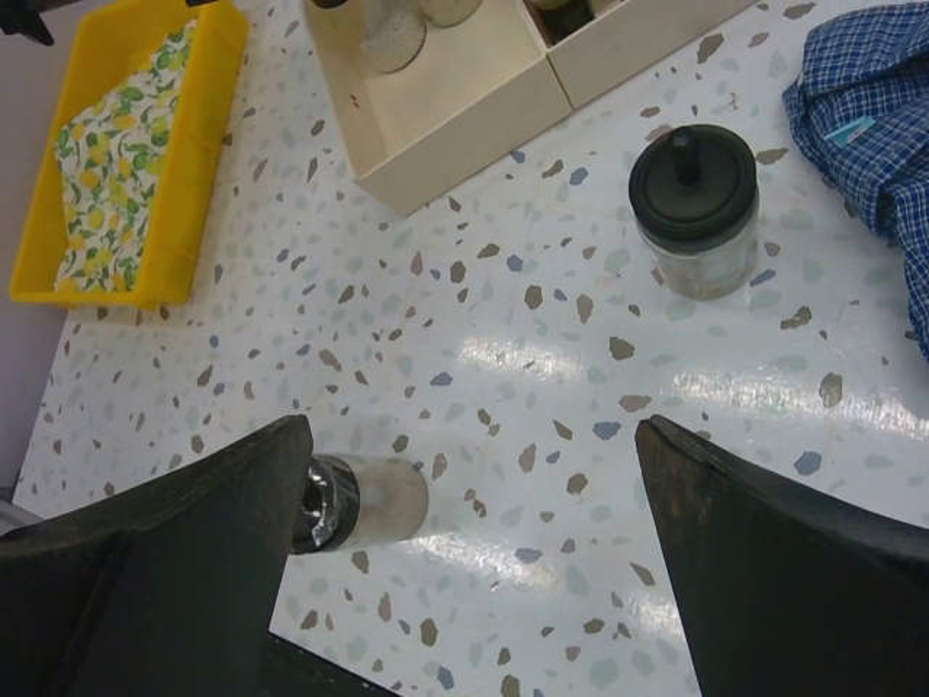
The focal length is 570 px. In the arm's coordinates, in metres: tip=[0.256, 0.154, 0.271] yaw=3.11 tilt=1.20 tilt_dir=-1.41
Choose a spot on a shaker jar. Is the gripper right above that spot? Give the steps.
Shaker jar: at (691, 182)
Going straight down, the gripper lands at: (650, 480)
Offset right in the picture ≈ 0.053 m
Offset up in the picture ≈ 0.137 m
Picture right, in the arm's axes = (cos(yaw), sin(yaw)) = (cos(3.11), sin(3.11)) = (-1.000, 0.032)
Picture up, in the arm's axes = (-sin(yaw), cos(yaw)) = (-0.032, -1.000)
Move = offset right * picture right + offset up * picture up = 0.053 * (-1.000, 0.032) + 0.137 * (-0.032, -1.000) = (-0.057, -0.135) m
New position = tip + move = (0.256, 0.154) + (-0.057, -0.135) = (0.199, 0.019) m
Length of the move = sqrt((-0.057)^2 + (-0.135)^2) = 0.147 m
Lined up (within 0.02 m)? 0.147 >= 0.02, so no
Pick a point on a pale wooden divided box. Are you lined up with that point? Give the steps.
Pale wooden divided box: at (472, 64)
Going straight down, the gripper lands at: (650, 480)
Offset right in the picture ≈ -0.117 m
Offset up in the picture ≈ 0.358 m
Picture right, in the arm's axes = (cos(yaw), sin(yaw)) = (cos(3.11), sin(3.11)) = (-1.000, 0.032)
Picture up, in the arm's axes = (-sin(yaw), cos(yaw)) = (-0.032, -1.000)
Move = offset right * picture right + offset up * picture up = -0.117 * (-1.000, 0.032) + 0.358 * (-0.032, -1.000) = (0.106, -0.362) m
New position = tip + move = (0.256, 0.154) + (0.106, -0.362) = (0.362, -0.208) m
Length of the move = sqrt(0.106^2 + (-0.362)^2) = 0.377 m
Lined up (within 0.02 m)? 0.377 >= 0.02, so no
